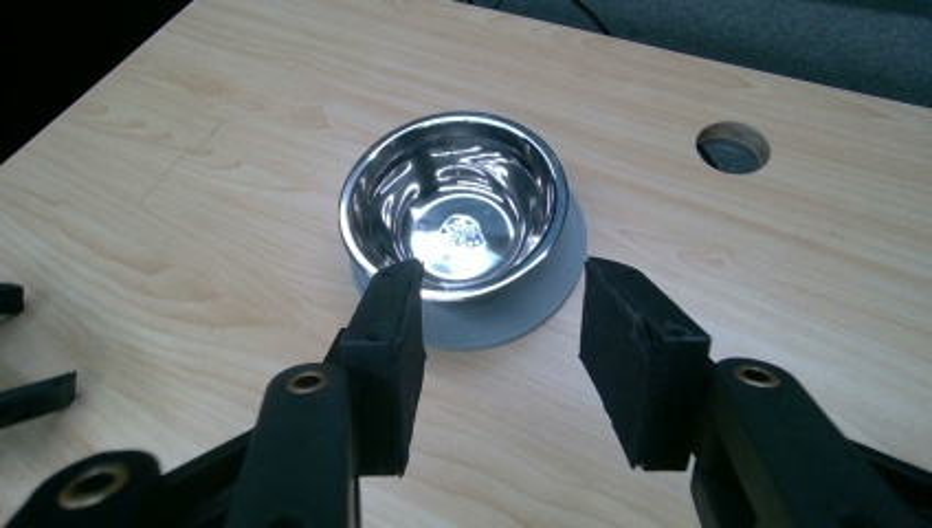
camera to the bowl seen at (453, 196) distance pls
32.9 centimetres.
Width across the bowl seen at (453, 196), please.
13.5 centimetres.
